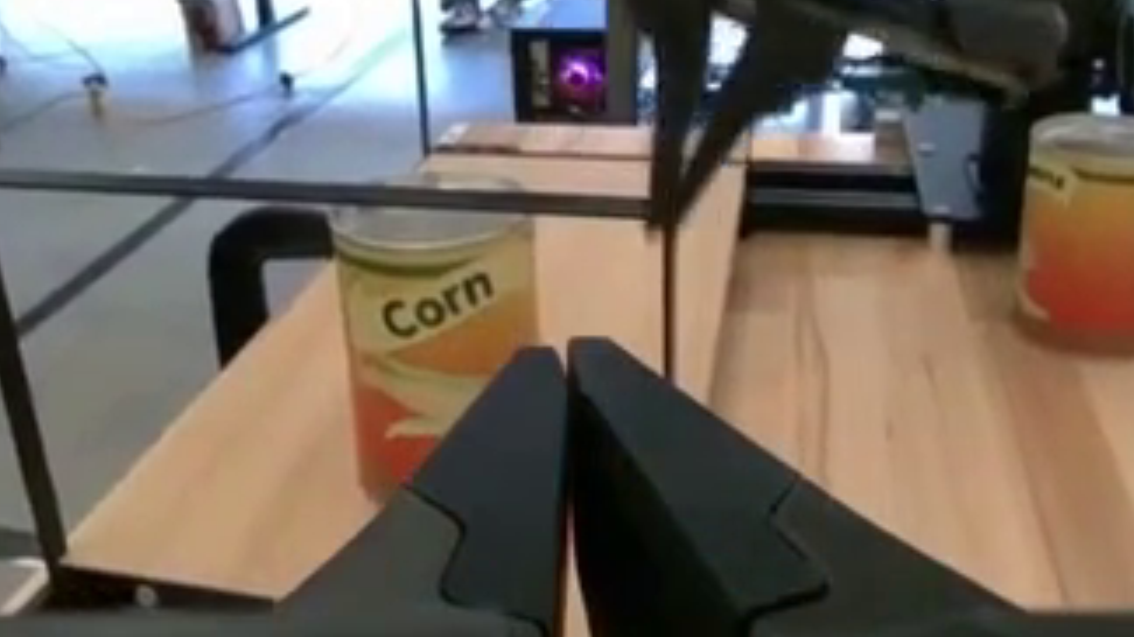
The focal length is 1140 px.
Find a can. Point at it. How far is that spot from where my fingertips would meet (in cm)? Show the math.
Where the fingertips would meet: pixel (557, 392), depth ≈ 11.0 cm
Can: pixel (435, 267), depth ≈ 36.0 cm
Forward = object depth - fingertip depth = 36.0 - 11.0 = 25.0 cm
Right of the fingertips ≈ -1.5 cm
Down from the fingertips ≈ 0.4 cm
Total distance = √(forward² + right² + down²) = √(25.0² + (-1.5)² + 0.4²) = 25.0 cm
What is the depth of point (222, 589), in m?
0.35
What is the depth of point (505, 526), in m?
0.07
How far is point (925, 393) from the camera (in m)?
0.51
